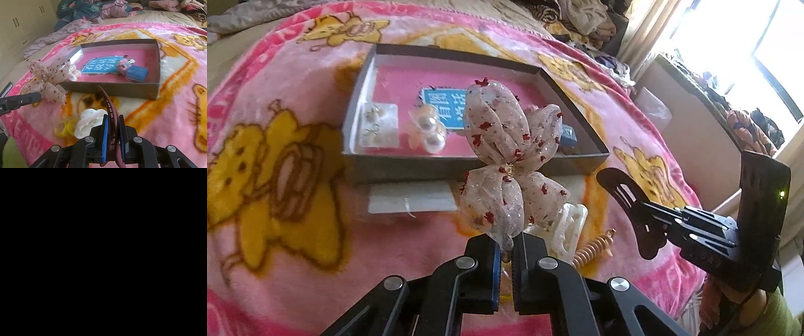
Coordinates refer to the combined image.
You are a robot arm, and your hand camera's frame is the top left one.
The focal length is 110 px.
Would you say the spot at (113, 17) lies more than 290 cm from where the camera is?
No.
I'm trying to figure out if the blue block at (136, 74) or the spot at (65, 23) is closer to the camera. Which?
The blue block at (136, 74).
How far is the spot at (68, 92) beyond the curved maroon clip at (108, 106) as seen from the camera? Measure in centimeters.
15.4 cm.
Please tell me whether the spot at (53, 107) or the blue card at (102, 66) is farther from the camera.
The blue card at (102, 66).
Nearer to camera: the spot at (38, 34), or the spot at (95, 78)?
The spot at (95, 78).
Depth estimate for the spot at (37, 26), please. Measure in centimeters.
201.8 cm.
